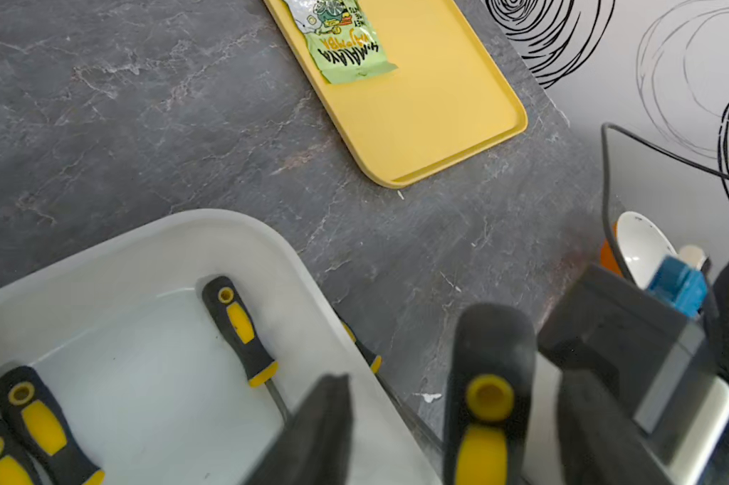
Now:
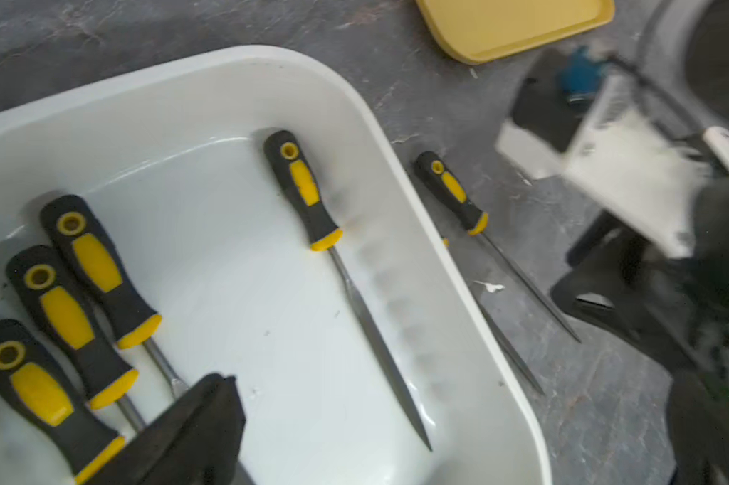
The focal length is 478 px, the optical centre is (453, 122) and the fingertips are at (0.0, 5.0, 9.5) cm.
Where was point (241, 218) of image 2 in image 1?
[182, 363]
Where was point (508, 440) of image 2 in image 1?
out of view
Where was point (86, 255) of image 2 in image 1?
[34, 422]
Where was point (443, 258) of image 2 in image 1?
[370, 383]
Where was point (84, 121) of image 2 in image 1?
[36, 300]
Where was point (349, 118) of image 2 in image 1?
[279, 260]
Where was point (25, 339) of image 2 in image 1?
out of view
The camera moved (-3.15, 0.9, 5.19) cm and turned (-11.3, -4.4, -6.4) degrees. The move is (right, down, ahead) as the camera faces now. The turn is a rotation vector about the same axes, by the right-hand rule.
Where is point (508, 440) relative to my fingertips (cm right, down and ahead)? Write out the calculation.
Same point in image 1: out of view, so can't triangulate
Estimated depth ≈ 22.7 cm
Right of the camera ≈ 2.6 cm
Down from the camera ≈ 14.2 cm
From the fingertips = (right, down, depth) - fingertips = (2.6, 14.2, 22.7) - (0.0, 5.0, 9.5) = (2.6, 9.2, 13.2) cm
Between the fingers? no
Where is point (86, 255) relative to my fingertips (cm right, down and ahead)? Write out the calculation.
Same point in image 1: (34, 422)
Lens distortion: small, but non-square pixels can throw off triangulation
Estimated depth ≈ 18.3 cm
Right of the camera ≈ -14.1 cm
Down from the camera ≈ 4.8 cm
From the fingertips = (right, down, depth) - fingertips = (-14.1, 4.8, 18.3) - (0.0, 5.0, 9.5) = (-14.1, -0.2, 8.8) cm
Between the fingers? no
